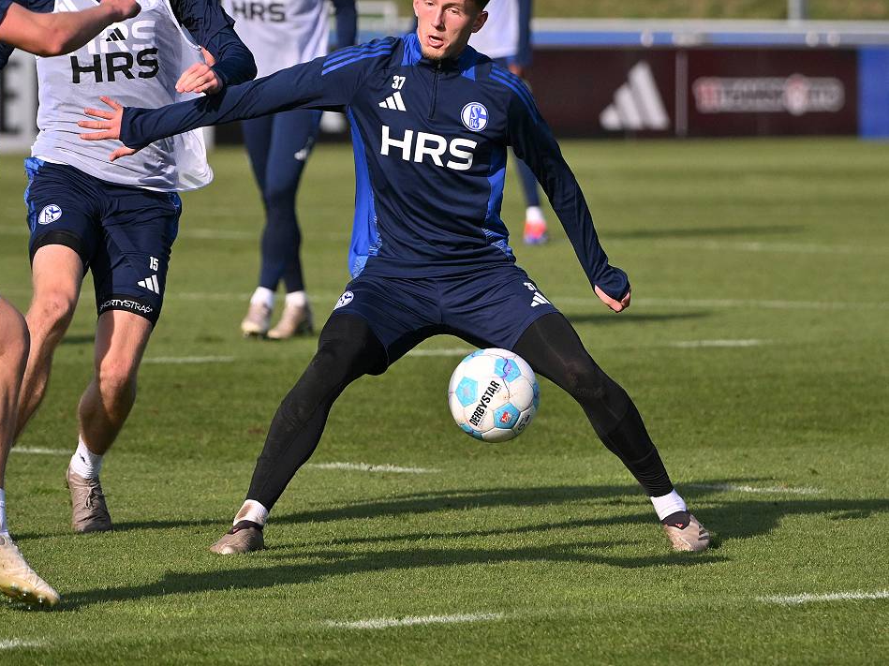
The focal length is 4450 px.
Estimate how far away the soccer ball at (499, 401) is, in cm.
1395.3
